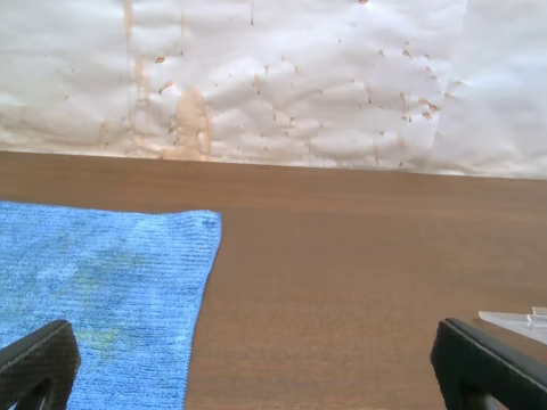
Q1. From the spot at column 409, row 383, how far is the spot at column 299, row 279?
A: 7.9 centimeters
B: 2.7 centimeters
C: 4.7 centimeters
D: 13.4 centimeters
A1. D: 13.4 centimeters

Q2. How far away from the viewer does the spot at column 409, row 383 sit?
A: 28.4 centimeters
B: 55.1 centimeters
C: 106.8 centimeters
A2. A: 28.4 centimeters

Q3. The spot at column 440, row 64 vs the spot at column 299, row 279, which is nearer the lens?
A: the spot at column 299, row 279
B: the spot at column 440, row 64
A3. A: the spot at column 299, row 279

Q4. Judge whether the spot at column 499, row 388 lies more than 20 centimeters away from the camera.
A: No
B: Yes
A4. A: No

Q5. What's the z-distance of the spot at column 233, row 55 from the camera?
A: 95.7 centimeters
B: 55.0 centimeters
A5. B: 55.0 centimeters

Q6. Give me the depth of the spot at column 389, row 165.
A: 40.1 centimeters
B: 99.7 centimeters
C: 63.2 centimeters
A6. C: 63.2 centimeters

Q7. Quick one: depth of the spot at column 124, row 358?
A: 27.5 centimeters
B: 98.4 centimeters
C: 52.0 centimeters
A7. A: 27.5 centimeters

